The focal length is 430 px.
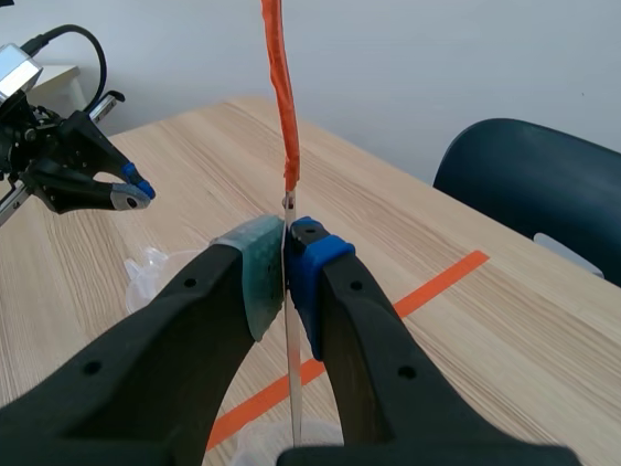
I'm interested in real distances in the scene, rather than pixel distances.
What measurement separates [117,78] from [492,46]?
98.5 cm

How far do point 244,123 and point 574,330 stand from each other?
0.648 meters

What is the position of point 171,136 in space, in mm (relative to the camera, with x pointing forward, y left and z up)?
(813, 260, 181)

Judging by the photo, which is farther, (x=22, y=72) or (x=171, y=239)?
(x=171, y=239)

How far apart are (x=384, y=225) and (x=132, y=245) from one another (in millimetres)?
328

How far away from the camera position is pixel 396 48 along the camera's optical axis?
3.178 feet

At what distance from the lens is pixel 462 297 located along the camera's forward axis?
1.484 ft

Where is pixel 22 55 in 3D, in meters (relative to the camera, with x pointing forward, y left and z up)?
(0.287, 0.191, 0.117)

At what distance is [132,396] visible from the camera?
65mm

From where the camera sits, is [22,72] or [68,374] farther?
[22,72]

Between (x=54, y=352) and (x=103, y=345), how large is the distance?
1.480ft

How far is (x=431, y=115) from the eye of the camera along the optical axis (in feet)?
3.399

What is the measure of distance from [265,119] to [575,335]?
0.633m

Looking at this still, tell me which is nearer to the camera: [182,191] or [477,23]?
[182,191]

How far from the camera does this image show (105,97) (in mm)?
389

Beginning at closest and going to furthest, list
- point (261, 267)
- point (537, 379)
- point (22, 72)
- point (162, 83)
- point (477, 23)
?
point (261, 267) < point (22, 72) < point (537, 379) < point (477, 23) < point (162, 83)

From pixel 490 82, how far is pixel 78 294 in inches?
35.00

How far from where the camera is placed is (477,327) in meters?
0.422

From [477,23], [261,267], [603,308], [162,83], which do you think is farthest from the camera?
[162,83]

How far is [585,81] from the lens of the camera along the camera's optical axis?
84.3 centimetres

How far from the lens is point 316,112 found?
114.5 centimetres

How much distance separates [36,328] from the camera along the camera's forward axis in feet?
1.550

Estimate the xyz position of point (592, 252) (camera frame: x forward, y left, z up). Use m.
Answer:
(0.528, -0.357, -0.025)
